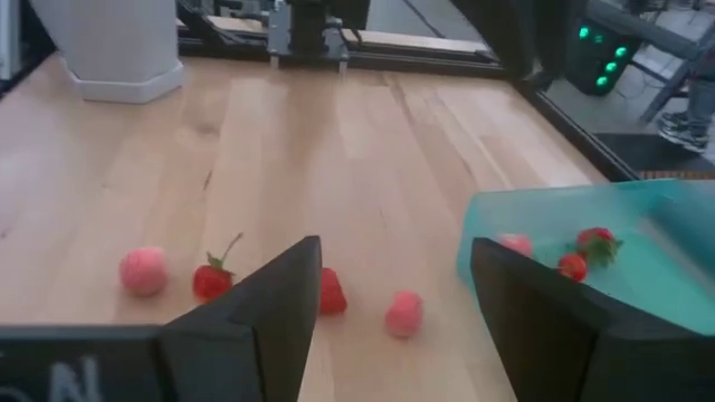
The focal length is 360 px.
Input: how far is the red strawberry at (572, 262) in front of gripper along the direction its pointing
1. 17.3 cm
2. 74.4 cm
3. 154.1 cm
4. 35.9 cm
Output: 1
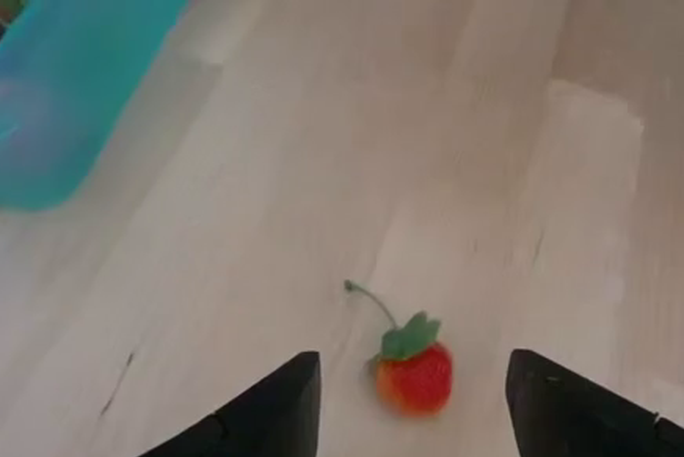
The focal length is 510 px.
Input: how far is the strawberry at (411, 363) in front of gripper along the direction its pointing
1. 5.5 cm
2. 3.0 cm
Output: 1
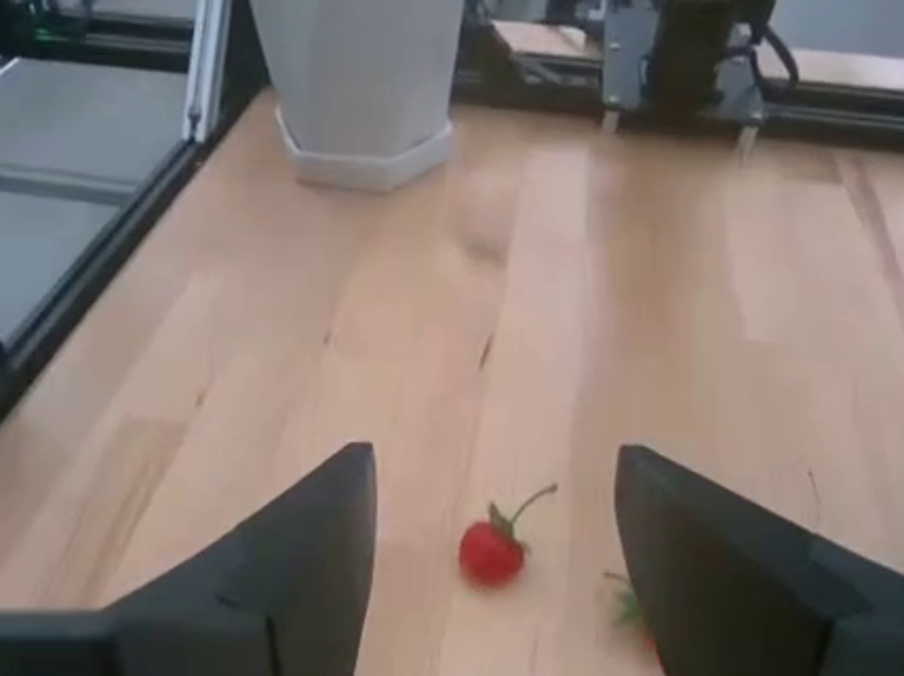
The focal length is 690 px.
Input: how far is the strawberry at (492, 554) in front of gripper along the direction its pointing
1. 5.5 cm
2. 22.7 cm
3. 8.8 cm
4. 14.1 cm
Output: 4
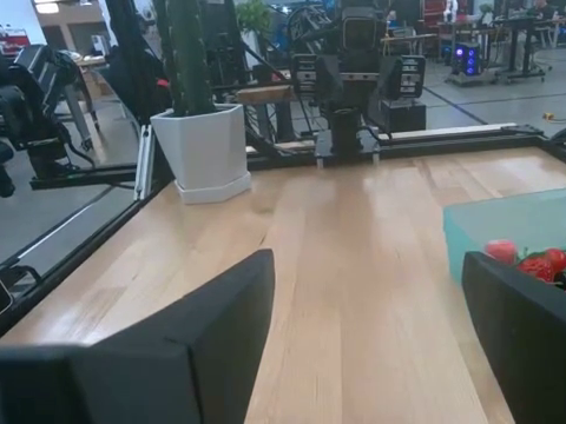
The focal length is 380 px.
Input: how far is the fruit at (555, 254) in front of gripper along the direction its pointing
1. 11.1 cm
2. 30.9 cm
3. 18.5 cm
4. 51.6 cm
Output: 3
